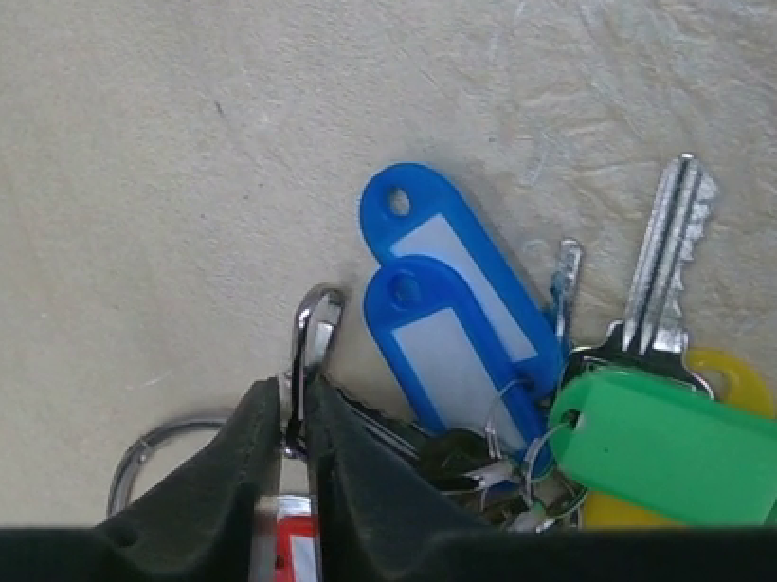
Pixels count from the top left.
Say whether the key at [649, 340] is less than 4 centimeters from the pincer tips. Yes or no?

no

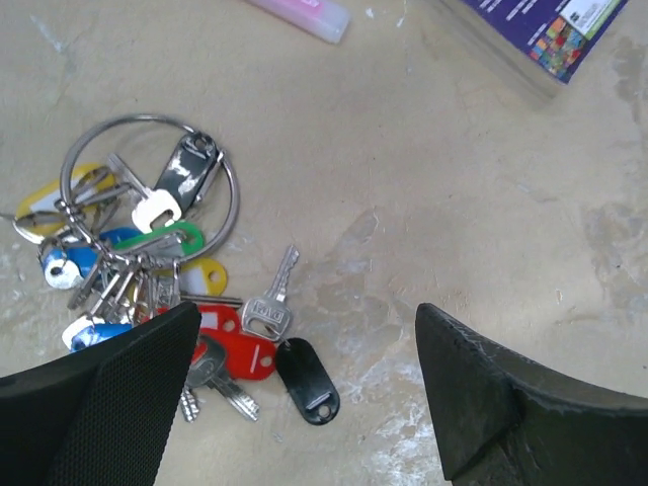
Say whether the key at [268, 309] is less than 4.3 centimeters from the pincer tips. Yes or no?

no

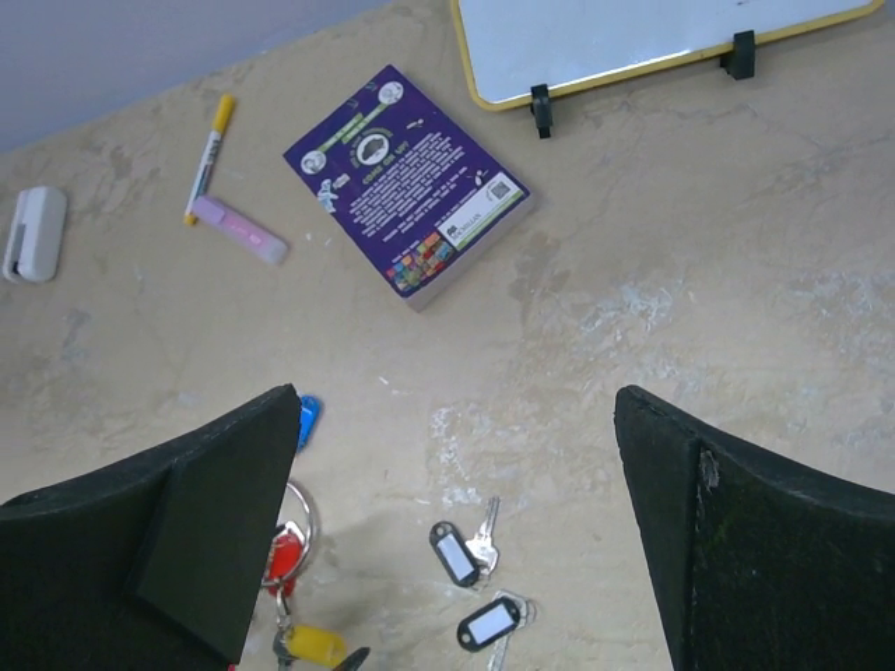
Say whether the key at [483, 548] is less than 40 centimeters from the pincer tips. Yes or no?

yes

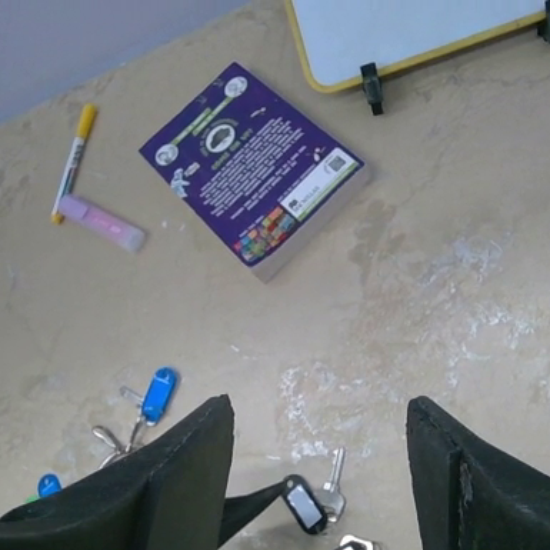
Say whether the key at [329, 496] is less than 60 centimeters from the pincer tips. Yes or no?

yes

